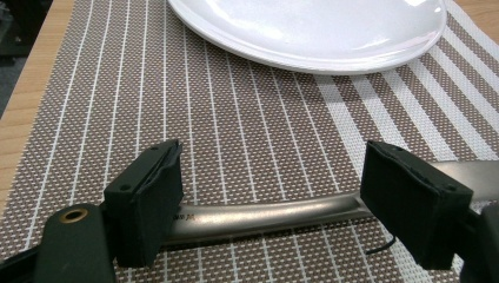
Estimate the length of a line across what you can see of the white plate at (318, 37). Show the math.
Actual span ≈ 14.3 cm
Edges: (203, 37), (439, 37)
Span in the image = 439 − 203 = 236 px
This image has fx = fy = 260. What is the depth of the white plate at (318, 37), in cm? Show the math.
Depth = focal length × actual span ÷ span in the image = 260 × 14.3 ÷ 236 = 15.8 cm
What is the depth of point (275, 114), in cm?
13.9
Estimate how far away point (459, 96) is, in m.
0.156
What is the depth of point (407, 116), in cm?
14.4
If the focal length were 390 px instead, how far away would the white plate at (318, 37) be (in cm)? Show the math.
Depth = focal length × actual span ÷ span in the image = 390 × 14.3 ÷ 236 = 23.6 cm
